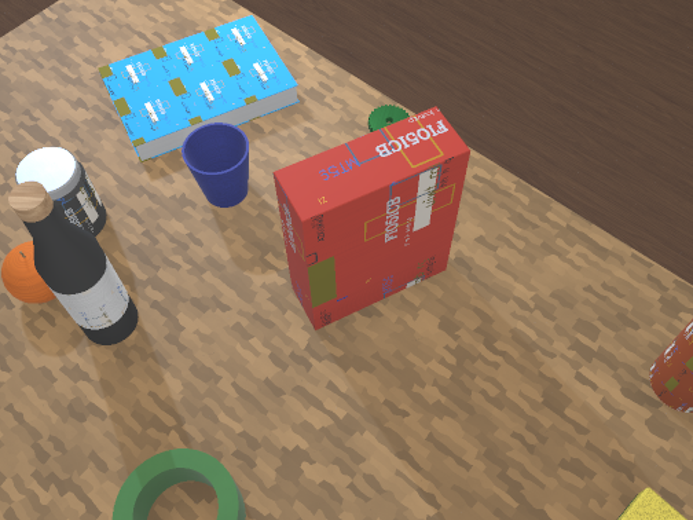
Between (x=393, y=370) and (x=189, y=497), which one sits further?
(x=393, y=370)

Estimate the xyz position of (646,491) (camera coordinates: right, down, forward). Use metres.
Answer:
(0.277, 0.213, 0.657)

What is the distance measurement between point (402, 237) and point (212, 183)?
0.241 m

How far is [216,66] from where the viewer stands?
94.4cm

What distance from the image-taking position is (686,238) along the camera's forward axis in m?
1.764

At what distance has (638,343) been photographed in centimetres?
76.5

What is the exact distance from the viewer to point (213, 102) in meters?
0.911

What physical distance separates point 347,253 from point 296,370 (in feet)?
0.508

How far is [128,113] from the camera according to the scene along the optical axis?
904 mm

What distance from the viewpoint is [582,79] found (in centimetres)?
204.6

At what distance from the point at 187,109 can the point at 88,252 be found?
1.016 ft

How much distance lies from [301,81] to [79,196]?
0.344 m

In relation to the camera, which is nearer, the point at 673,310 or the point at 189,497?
the point at 189,497

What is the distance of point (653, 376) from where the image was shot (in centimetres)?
72.9

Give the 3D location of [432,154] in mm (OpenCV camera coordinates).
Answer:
(76, -93, 633)

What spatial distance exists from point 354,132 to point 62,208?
365 mm

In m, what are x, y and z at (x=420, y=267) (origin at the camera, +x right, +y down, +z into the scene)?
(0.080, 0.008, 0.777)

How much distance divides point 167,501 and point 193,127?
0.450 m

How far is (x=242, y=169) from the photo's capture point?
32.05 inches

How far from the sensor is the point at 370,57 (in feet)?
6.900
